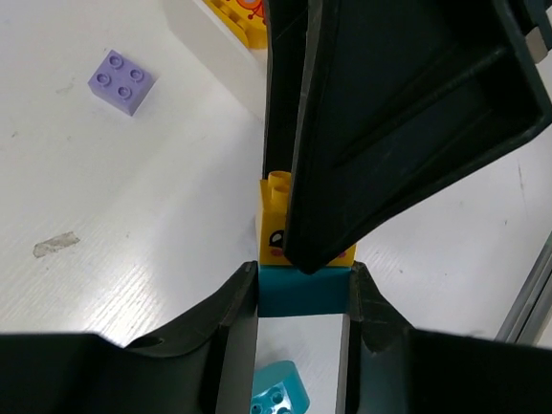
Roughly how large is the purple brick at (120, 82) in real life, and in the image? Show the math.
Physical size ≈ 3.4 cm
Edges: (108, 102), (133, 63)
Size in pixels = √((133 - 108)² + (102 - 63)²) = 46 px
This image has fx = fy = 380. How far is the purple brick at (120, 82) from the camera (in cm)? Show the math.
Depth = focal length × physical size / size in pixels = 380 × 3.4 / 46 = 28.1 cm
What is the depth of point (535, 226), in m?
0.42
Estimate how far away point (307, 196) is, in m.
0.11
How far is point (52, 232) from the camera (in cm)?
27.0
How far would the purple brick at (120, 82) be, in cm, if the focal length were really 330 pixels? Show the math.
Depth = focal length × physical size / size in pixels = 330 × 3.4 / 46 = 24.4 cm
